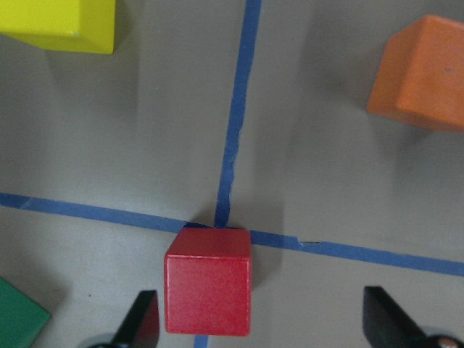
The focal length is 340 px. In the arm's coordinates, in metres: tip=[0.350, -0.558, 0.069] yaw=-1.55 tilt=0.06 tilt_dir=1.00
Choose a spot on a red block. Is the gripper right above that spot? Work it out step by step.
Red block: pixel (206, 260)
Where the gripper would land: (255, 247)
Error right in the picture ≈ -0.028 m
Error up in the picture ≈ 0.008 m (measured in the arm's xy plane; from this camera angle, the point appears below the landing spot)
Picture right, in the arm's axes = (cos(yaw), sin(yaw)) = (cos(-1.55), sin(-1.55)) = (0.021, -1.000)
Picture up, in the arm's axes = (-sin(yaw), cos(yaw)) = (1.000, 0.021)
Move = error right × picture right + error up × picture up = -0.028 × (0.021, -1.000) + 0.008 × (1.000, 0.021) = (0.007, 0.028) m
New position = tip + move = (0.350, -0.558) + (0.007, 0.028) = (0.357, -0.530) m
Length of the move = √(0.007² + 0.028²) = 0.029 m
Lined up (within 0.02 m)? 0.029 ≥ 0.02, so no
